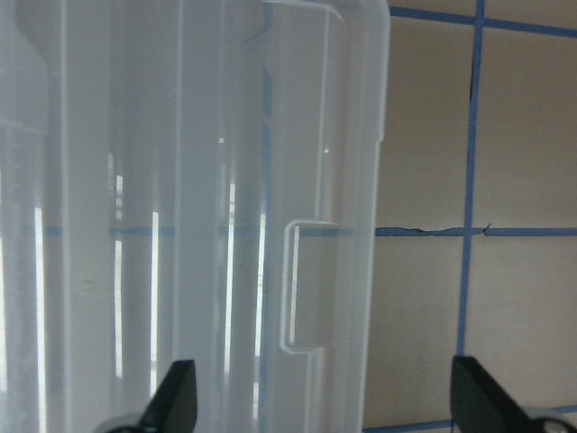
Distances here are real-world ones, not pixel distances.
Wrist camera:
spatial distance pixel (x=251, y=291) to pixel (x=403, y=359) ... 20 cm
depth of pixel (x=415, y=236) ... 48 cm
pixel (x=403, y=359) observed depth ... 49 cm
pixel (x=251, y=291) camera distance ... 45 cm
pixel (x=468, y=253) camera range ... 50 cm
